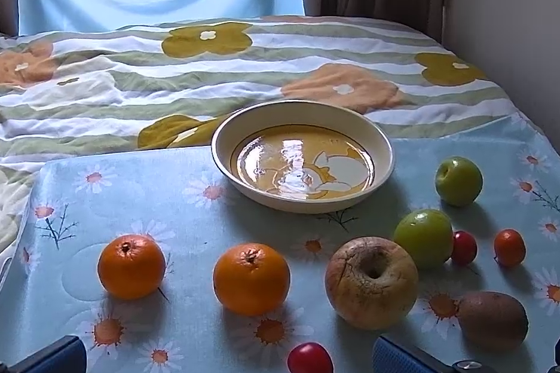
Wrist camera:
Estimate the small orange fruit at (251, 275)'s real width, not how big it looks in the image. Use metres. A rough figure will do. About 0.06 metres.
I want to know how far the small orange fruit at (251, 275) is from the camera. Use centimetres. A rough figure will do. About 33 centimetres.
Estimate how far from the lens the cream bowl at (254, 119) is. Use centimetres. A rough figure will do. About 53 centimetres.
